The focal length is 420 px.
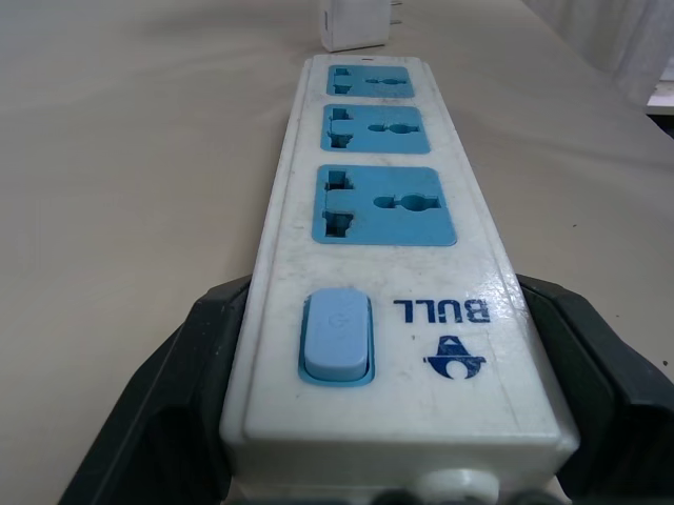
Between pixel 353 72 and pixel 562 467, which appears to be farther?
pixel 353 72

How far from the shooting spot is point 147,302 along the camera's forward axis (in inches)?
4.59

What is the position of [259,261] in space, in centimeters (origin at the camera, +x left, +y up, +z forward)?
(1.6, -0.2, 8.8)

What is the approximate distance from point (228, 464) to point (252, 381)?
14 mm

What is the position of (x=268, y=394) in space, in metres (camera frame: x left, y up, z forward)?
(0.011, -0.022, 0.065)

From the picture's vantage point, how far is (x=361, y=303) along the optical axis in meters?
0.075

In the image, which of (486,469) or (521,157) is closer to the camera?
(486,469)

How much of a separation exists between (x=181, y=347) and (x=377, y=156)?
0.257 ft

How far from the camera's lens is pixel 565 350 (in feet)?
0.225

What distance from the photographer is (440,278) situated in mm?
84

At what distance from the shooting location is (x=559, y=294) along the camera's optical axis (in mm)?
76

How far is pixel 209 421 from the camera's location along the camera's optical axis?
0.062m

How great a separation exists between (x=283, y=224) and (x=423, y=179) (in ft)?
0.134

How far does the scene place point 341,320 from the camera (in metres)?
0.072

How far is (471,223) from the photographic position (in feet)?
0.321

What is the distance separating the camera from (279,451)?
6.2 centimetres

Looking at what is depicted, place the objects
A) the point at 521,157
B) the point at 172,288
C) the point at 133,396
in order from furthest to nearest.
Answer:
the point at 521,157 > the point at 172,288 > the point at 133,396

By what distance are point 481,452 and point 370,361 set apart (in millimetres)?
22

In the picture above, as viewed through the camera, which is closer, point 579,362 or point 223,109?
point 579,362

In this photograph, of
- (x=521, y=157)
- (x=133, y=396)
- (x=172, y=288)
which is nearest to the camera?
(x=133, y=396)

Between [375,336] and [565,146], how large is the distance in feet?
0.511

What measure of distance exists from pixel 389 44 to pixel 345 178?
19.3 cm

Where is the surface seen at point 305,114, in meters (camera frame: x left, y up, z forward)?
(0.011, 0.049, 0.144)
